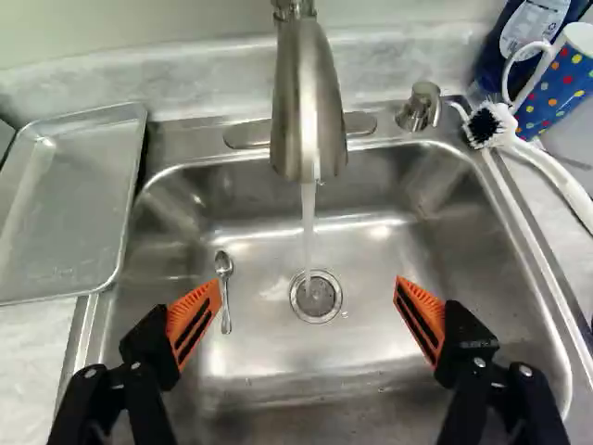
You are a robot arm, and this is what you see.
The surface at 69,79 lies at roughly 333 mm from the camera.
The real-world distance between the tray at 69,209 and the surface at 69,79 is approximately 209 mm.
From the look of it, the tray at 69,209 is 321 mm from the camera.
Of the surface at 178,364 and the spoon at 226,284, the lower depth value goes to the surface at 178,364.
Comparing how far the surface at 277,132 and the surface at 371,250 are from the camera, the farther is the surface at 371,250.
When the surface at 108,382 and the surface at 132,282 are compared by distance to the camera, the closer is the surface at 108,382.
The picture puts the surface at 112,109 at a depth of 375 mm.
